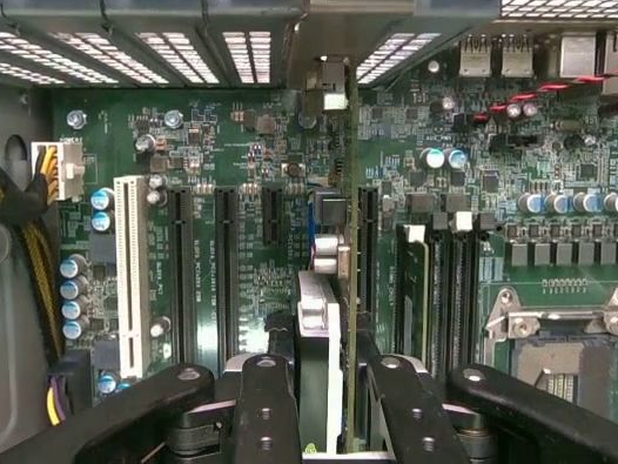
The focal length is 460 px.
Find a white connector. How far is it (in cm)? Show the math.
Location: (131, 220)
Edges: (118, 277), (148, 276)
Span in the image = √((148 - 118)² + (277 - 276)²) = 30 px
Physical span ≈ 1.3 cm
Distance = focal length × physical span / span in the image = 460 × 1.3 / 30 = 19.9 cm
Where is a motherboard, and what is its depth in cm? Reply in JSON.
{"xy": [506, 247], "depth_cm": 21.2}
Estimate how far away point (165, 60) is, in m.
0.143
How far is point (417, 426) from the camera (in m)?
0.081
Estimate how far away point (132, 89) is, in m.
0.200
